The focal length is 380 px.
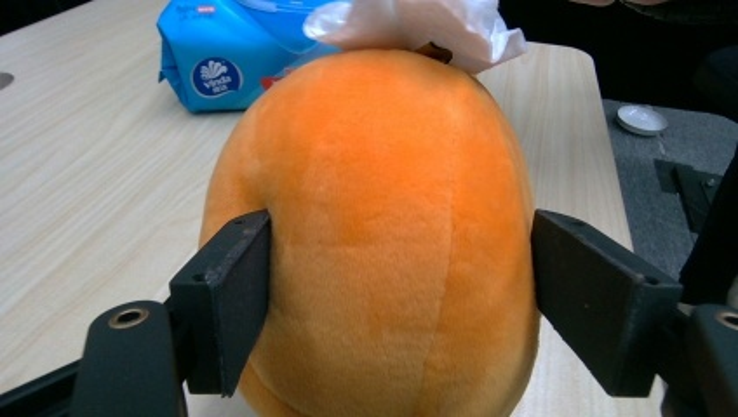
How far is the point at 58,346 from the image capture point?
0.167 metres

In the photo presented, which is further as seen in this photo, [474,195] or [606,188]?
[606,188]

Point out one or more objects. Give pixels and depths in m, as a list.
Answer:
- orange plush [383, 235]: 0.074 m

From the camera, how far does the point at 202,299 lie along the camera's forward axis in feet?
0.206

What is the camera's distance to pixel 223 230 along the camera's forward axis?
0.263 feet

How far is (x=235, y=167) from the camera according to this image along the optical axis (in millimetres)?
95

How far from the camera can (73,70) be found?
347 millimetres

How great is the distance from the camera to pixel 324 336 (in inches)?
2.99

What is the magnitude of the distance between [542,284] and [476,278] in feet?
0.089

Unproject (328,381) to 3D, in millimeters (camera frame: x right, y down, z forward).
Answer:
(-8, 35, 76)

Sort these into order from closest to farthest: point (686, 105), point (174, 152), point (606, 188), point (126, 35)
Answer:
point (606, 188) → point (174, 152) → point (126, 35) → point (686, 105)

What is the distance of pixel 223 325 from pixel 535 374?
14.3cm

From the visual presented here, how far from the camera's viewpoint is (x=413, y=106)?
8.2 cm

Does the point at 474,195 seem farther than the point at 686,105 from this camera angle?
No

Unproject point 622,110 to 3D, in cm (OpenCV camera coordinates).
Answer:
(95.4, -37.2, 141.3)

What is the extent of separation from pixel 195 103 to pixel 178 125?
22 millimetres

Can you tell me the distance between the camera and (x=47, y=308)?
0.591 feet
